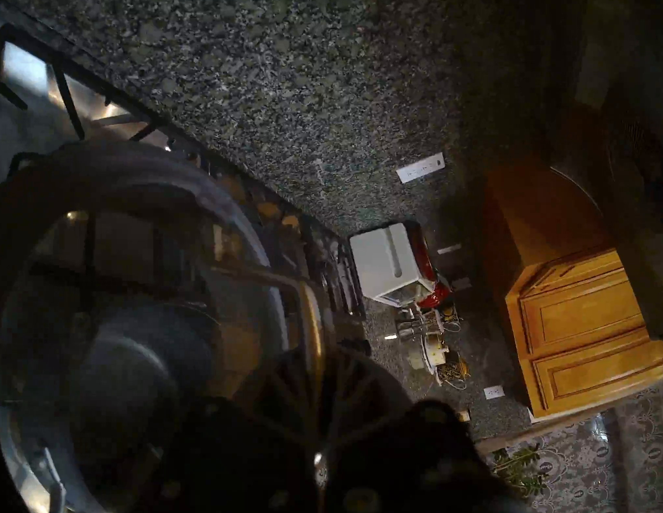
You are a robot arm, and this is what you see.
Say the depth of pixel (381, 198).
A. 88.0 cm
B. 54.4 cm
A
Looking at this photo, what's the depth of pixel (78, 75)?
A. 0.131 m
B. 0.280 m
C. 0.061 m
B
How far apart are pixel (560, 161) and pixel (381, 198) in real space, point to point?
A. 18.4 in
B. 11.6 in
A
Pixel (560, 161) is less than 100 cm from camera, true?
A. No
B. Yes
B
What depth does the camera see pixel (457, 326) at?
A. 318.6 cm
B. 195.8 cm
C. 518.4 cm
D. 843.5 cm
B
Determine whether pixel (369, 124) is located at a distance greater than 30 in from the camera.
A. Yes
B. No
B
